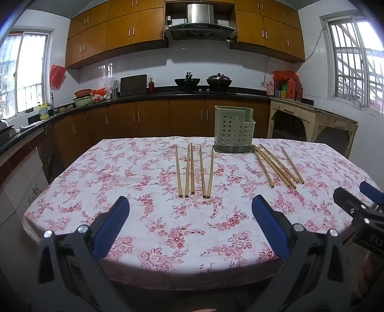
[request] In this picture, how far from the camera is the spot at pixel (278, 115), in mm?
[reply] 1501 millimeters
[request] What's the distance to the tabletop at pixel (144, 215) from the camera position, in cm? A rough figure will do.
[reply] 24 centimeters
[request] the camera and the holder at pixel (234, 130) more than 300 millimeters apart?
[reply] yes
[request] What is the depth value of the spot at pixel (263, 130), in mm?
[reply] 1646 millimeters
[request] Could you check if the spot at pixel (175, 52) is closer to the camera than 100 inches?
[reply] yes
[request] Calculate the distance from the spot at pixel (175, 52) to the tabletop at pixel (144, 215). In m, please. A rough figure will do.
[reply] 2.18 meters
